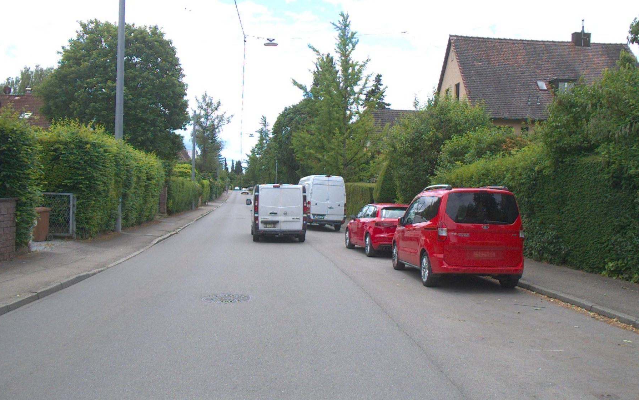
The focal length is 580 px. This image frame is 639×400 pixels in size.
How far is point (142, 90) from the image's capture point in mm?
39969

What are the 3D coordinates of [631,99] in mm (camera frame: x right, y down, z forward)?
(5120, -1562, 9479)

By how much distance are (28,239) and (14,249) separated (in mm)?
741

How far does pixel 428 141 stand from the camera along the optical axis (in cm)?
2454

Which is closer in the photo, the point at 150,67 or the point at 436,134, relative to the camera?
the point at 436,134

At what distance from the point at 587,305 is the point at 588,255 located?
3533 mm

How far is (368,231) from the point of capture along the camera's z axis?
1610 cm

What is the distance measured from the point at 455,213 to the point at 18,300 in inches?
273

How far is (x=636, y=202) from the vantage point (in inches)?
392

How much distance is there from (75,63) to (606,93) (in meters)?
31.8

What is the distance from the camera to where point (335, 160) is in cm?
4484

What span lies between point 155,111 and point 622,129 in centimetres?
3496

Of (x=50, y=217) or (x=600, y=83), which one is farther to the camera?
(x=50, y=217)

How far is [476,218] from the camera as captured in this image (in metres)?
9.77

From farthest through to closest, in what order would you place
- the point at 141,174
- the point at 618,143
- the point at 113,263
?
the point at 141,174, the point at 113,263, the point at 618,143

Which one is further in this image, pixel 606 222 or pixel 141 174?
pixel 141 174

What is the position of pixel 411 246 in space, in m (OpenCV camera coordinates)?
(1.85, 0.89, 11.55)

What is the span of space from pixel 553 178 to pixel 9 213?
38.0ft

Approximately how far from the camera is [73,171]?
16.8m

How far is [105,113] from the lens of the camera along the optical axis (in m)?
33.1

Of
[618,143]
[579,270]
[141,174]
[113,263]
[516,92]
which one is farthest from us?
[516,92]

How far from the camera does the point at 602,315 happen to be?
788cm

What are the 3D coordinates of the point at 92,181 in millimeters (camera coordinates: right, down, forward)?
(-6758, -535, 17157)
